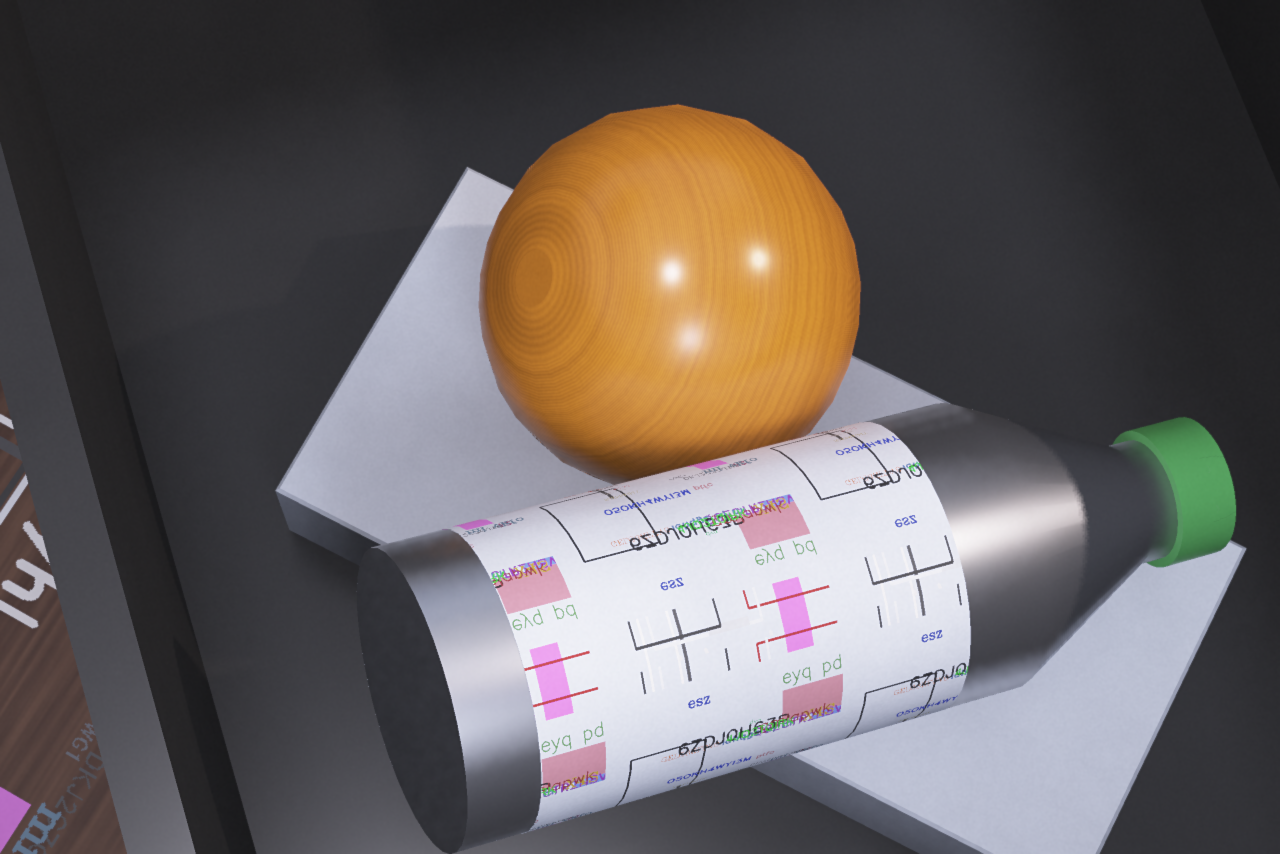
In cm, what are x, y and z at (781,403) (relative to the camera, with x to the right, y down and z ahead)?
(2.9, -0.5, 62.6)

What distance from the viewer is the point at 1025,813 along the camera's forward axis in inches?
25.89

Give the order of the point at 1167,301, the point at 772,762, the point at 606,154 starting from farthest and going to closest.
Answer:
the point at 1167,301, the point at 772,762, the point at 606,154

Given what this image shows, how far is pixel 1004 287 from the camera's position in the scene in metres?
0.73

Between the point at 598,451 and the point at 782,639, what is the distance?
65mm

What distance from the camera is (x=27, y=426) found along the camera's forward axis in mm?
542

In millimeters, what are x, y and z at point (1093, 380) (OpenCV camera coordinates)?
(107, -11, 723)

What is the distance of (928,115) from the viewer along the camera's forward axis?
74.5 cm

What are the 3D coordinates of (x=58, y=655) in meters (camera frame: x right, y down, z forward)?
(-0.134, 0.052, 0.704)

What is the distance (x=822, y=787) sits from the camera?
2.215 ft

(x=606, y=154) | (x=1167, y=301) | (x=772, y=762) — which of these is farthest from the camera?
(x=1167, y=301)

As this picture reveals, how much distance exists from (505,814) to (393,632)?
0.141 ft

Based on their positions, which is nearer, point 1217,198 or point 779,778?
point 779,778

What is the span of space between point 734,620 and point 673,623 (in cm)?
1.2

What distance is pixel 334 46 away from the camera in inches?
29.54

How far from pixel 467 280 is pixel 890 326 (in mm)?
104

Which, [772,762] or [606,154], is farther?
[772,762]

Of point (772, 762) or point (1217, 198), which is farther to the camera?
point (1217, 198)

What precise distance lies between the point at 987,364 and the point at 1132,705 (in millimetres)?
99

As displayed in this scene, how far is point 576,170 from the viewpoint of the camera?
24.73 inches

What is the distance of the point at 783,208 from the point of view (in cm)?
62.2

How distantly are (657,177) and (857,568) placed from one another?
0.09m

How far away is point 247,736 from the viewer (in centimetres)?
69.5
